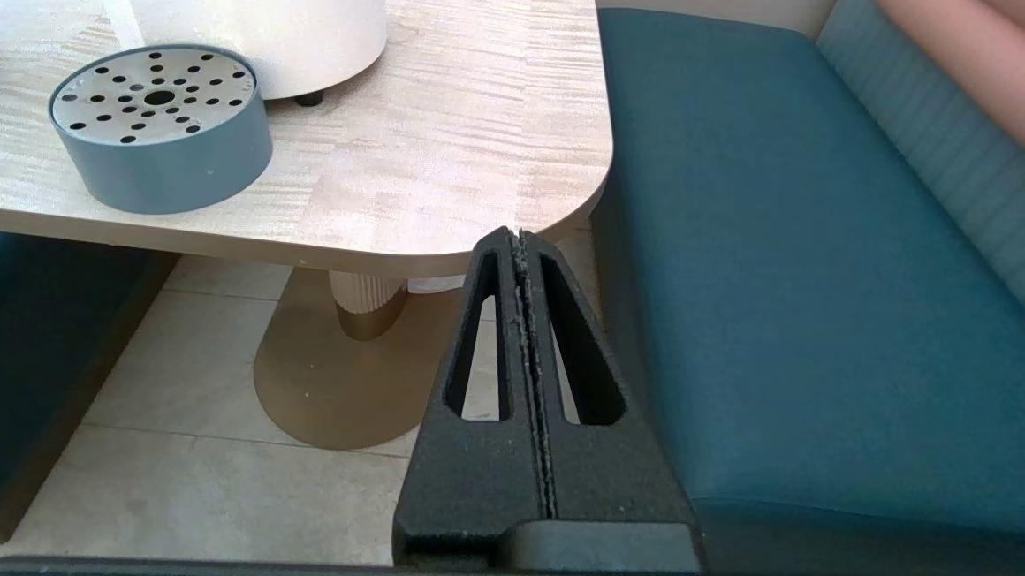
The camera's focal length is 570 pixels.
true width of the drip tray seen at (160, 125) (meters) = 0.11
